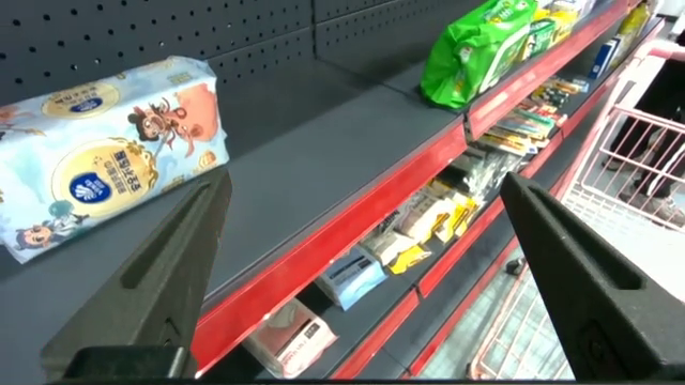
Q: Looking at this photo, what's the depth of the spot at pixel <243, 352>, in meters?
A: 0.651m
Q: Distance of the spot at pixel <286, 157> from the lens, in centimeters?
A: 41.0cm
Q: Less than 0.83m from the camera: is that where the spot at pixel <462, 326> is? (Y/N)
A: N
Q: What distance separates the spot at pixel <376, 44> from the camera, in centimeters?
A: 67.5cm
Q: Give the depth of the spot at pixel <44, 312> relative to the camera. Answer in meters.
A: 0.280m
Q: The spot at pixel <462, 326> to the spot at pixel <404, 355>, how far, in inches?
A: 10.7in
